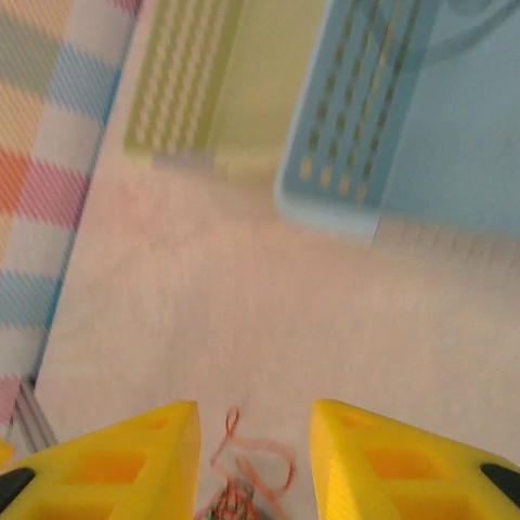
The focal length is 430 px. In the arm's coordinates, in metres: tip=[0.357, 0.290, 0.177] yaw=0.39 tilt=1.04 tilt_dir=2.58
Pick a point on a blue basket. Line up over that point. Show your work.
Blue basket: pixel (373, 40)
Spot straight below the gripper: (491, 407)
Offset right in the image ≈ -0.009 m
Offset up in the image ≈ 0.188 m
Image right, in the arm's axes = (cos(yaw), sin(yaw)) = (cos(0.39), sin(0.39)) = (0.925, 0.380)
Image up, in the arm's axes = (-sin(yaw), cos(yaw)) = (-0.380, 0.925)
Move = offset right × image right + offset up × image up = -0.009 × (0.925, 0.380) + 0.188 × (-0.380, 0.925) = (-0.080, 0.170) m
New position = tip + move = (0.357, 0.290) + (-0.080, 0.170) = (0.277, 0.460) m
Length of the move = √((-0.080)² + 0.170²) = 0.188 m
Lined up before moving (within 0.02 m)? 0.188 ≥ 0.02, so no
